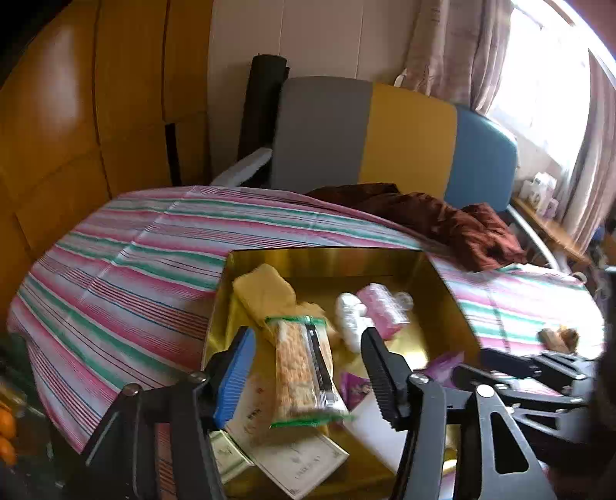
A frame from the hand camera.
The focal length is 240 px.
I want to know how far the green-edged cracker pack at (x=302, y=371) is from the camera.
~16.0 centimetres

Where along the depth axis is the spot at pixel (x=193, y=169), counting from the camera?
~111.3 centimetres

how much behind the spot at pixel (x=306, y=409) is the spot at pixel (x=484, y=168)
~61.6 centimetres

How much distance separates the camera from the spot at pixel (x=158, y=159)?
~82.8 centimetres

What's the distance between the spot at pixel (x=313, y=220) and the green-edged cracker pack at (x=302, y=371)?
~34.2 centimetres

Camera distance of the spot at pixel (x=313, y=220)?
~45.6 centimetres

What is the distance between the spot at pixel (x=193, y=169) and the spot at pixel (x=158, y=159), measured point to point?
~29.3 centimetres

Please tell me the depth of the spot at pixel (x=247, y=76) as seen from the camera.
~92.7 centimetres

